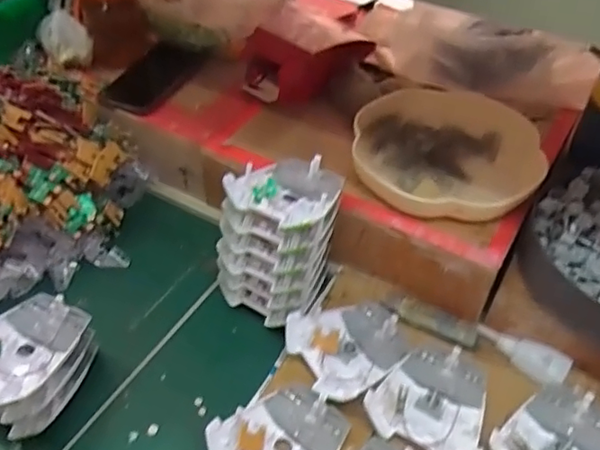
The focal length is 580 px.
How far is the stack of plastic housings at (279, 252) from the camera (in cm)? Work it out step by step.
Opposite edges: (279, 161), (279, 328)
Physical span ≈ 17.0 cm
Span in the image = 328 - 161 = 167 px
Distance = focal length · physical span / span in the image = 580 · 17.0 / 167 = 59.0 cm
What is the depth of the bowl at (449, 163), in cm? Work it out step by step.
Opposite edges: (350, 146), (548, 164)
Physical span ≈ 21.7 cm
Span in the image = √((548 - 350)² + (164 - 146)²) = 199 px
Distance = focal length · physical span / span in the image = 580 · 21.7 / 199 = 63.2 cm
